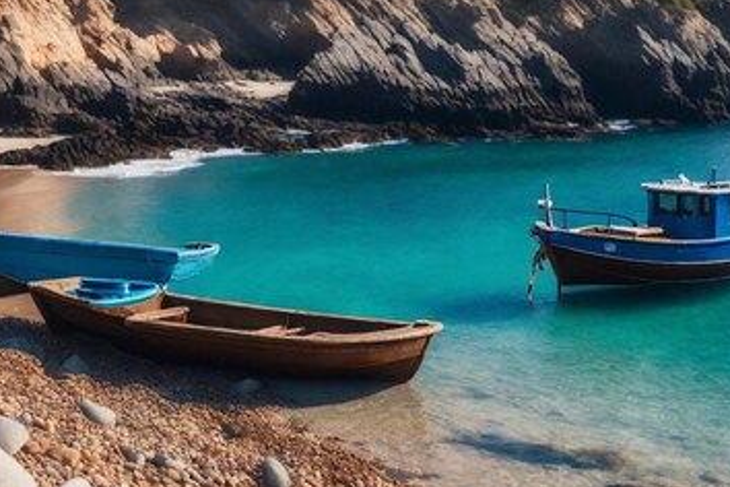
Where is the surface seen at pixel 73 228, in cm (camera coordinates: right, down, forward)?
(-780, -41, 2857)

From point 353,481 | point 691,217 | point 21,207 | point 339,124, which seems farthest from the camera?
point 339,124

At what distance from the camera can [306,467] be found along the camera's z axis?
38.2 feet

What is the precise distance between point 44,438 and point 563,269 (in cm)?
1503

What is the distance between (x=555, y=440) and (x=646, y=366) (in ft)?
15.6

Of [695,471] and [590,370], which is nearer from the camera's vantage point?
[695,471]

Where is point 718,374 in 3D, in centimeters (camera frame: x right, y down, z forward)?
(597, 221, 1774)

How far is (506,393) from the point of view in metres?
16.0

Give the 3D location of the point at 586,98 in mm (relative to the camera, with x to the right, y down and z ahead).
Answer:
(15320, -10045, 72785)

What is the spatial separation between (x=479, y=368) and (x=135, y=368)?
5.61 metres

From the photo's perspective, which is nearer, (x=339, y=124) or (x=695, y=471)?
(x=695, y=471)

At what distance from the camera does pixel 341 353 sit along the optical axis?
1487cm

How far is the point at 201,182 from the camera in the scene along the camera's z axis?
40119mm

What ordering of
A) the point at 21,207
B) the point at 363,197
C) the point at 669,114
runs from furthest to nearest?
the point at 669,114, the point at 363,197, the point at 21,207

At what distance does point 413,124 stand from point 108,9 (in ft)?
63.7

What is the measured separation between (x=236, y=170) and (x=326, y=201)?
26.2ft

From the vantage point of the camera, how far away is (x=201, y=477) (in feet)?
34.3

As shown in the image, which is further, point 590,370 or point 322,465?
point 590,370

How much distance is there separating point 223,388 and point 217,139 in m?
37.7

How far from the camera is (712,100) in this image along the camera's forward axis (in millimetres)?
75892

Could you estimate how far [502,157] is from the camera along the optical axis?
53637 millimetres

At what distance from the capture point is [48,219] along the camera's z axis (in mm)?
29342

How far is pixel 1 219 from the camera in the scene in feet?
92.6
